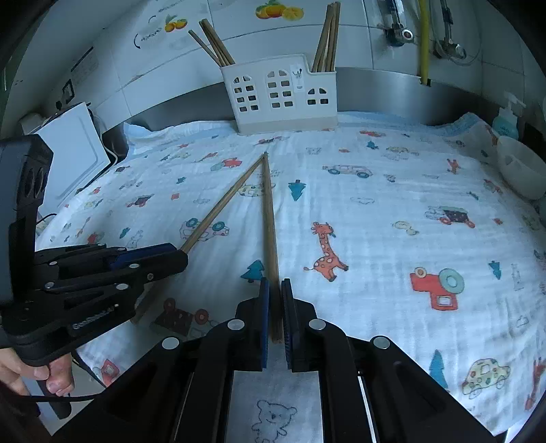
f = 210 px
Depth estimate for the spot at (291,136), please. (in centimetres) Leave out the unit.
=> 31.6
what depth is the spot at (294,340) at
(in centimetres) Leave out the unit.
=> 7.5
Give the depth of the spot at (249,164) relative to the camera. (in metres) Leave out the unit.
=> 0.264
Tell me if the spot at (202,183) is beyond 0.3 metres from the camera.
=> No
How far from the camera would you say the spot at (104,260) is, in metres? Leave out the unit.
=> 0.122
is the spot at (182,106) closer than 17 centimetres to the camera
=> No
